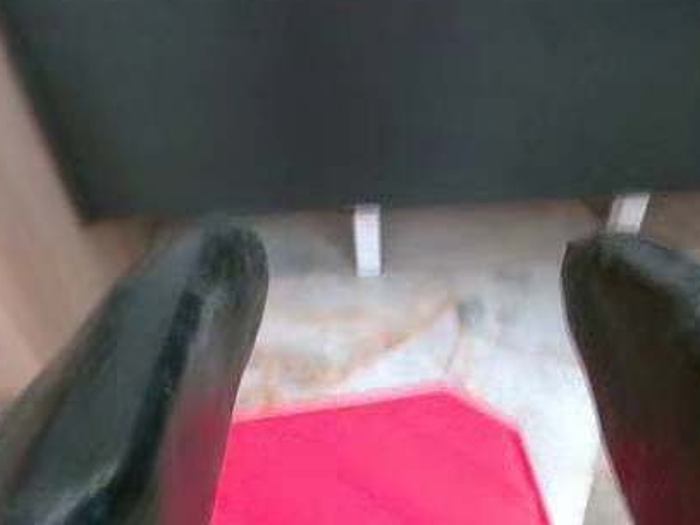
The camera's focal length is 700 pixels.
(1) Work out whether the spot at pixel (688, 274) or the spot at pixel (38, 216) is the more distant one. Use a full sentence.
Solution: Comparing how far the spot at pixel (688, 274) and the spot at pixel (38, 216) are from the camera, the farther is the spot at pixel (38, 216).
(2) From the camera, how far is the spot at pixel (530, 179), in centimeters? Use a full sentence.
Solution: The distance from the camera to the spot at pixel (530, 179) is 91.0 cm.
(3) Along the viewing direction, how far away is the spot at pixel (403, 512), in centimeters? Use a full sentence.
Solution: Measured from the camera, the spot at pixel (403, 512) is 38.8 cm away.
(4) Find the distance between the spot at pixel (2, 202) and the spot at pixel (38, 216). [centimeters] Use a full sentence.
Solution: In the real scene, the spot at pixel (2, 202) and the spot at pixel (38, 216) are separated by 7.8 cm, point to point.
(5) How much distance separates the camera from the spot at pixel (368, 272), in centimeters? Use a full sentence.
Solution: The estimated depth of the spot at pixel (368, 272) from the camera is 115.3 cm.
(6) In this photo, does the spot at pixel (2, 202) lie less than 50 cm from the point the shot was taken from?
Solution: no
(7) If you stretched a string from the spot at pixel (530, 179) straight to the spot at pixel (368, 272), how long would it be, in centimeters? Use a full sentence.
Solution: From the spot at pixel (530, 179) to the spot at pixel (368, 272) it is 34.5 cm.
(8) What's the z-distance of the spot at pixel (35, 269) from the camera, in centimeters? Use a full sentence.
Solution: From where the picture was taken, the spot at pixel (35, 269) is about 80.8 cm away.
